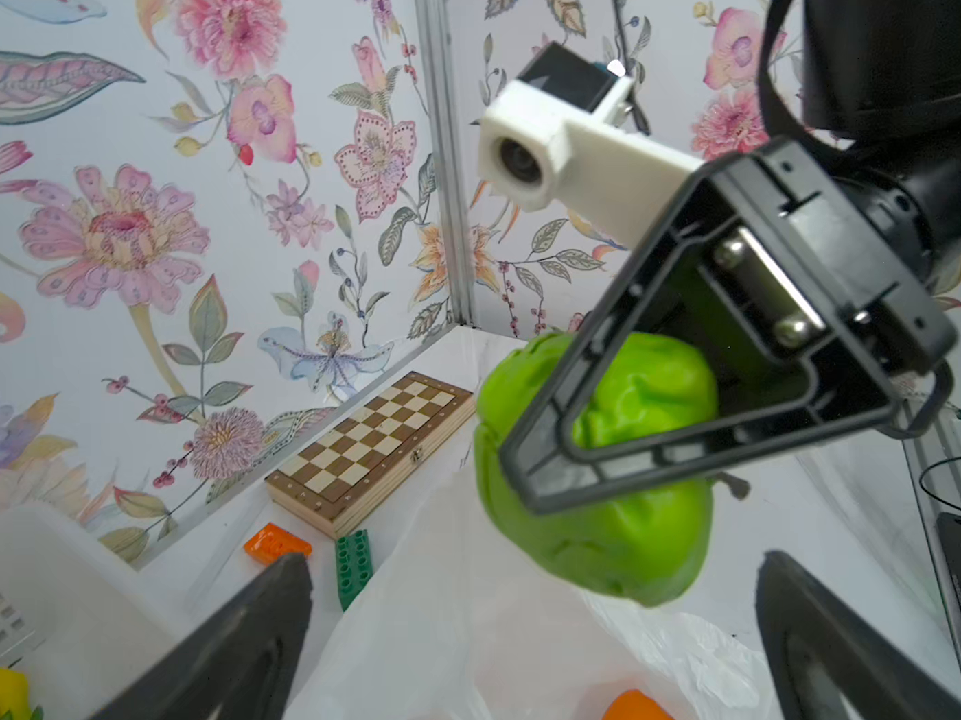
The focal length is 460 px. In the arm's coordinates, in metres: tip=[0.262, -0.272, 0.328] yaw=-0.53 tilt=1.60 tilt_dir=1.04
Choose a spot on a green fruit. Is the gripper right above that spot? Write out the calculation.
Green fruit: at (629, 545)
Going straight down, the gripper lands at: (530, 584)
Error right in the image ≈ 0.022 m
Error up in the image ≈ 0.006 m
Image right, in the arm's axes = (cos(yaw), sin(yaw)) = (cos(-0.53), sin(-0.53)) = (0.863, -0.506)
Image up, in the arm's axes = (-sin(yaw), cos(yaw)) = (0.506, 0.863)
Move = error right × image right + error up × image up = 0.022 × (0.863, -0.506) + 0.006 × (0.506, 0.863) = (0.022, -0.006) m
New position = tip + move = (0.262, -0.272) + (0.022, -0.006) = (0.284, -0.278) m
Length of the move = √(0.022² + (-0.006)²) = 0.023 m
Lined up (within 0.02 m)? 0.023 ≥ 0.02, so no
